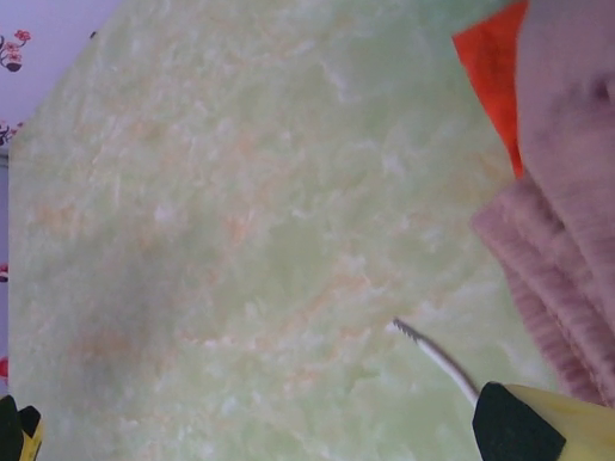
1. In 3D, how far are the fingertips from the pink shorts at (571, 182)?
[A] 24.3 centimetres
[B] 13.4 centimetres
B
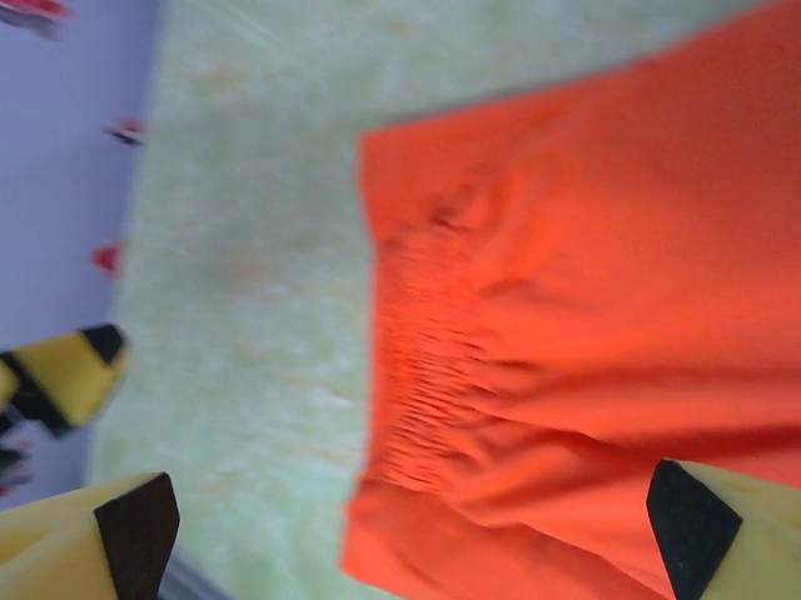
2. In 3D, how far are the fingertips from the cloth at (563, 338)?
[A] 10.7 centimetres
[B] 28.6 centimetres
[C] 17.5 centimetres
C
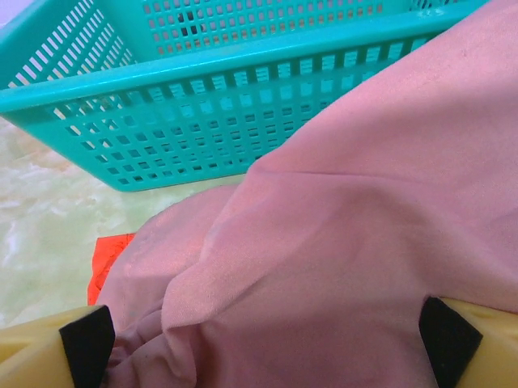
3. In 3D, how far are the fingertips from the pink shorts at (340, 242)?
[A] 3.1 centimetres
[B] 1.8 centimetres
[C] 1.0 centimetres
A
